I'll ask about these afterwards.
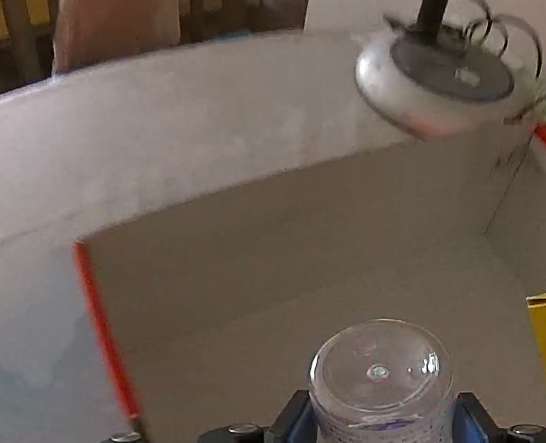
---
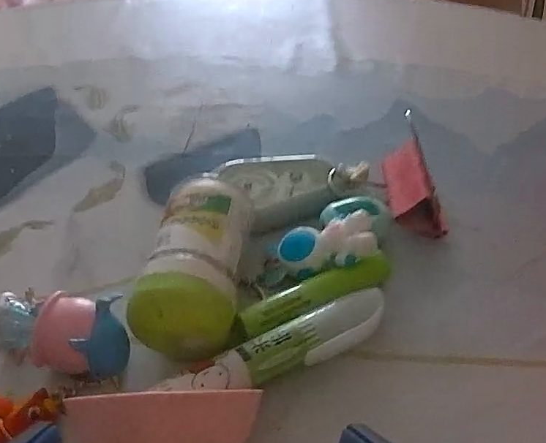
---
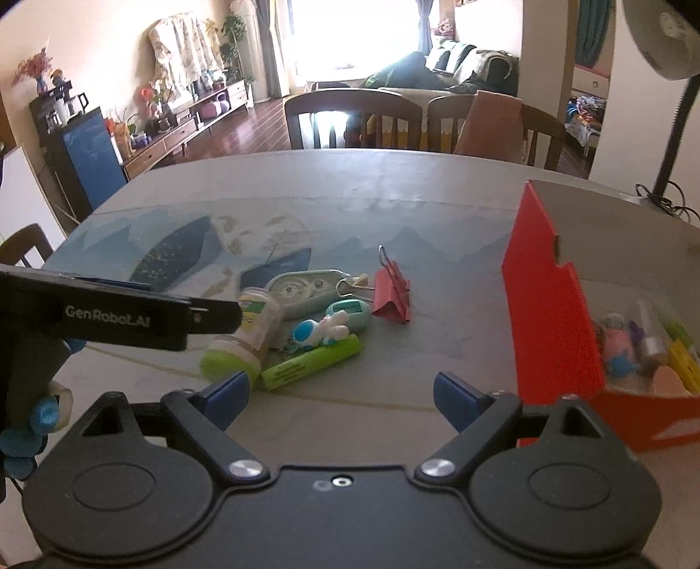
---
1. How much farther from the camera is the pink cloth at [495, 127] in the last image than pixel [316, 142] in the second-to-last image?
43.4 centimeters.
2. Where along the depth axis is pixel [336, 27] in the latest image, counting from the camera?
~331.7 centimeters.
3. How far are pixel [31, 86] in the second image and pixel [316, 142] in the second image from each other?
~24.9 centimeters.
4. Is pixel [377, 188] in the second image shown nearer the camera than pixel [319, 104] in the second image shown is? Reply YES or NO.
YES.
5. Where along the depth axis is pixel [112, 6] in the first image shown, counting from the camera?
~82.1 centimeters.
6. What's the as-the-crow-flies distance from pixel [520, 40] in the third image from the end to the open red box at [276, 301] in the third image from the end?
~49.3 centimeters.
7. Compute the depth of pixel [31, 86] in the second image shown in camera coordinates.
~42.3 centimeters.
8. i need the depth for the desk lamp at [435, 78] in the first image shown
~44.6 centimeters.
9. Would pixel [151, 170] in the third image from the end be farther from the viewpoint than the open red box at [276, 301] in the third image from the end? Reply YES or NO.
YES.
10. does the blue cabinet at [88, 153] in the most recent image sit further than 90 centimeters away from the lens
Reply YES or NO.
YES.
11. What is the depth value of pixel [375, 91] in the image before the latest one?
~40.5 centimeters.
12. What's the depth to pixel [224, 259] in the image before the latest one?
~22.7 centimeters.
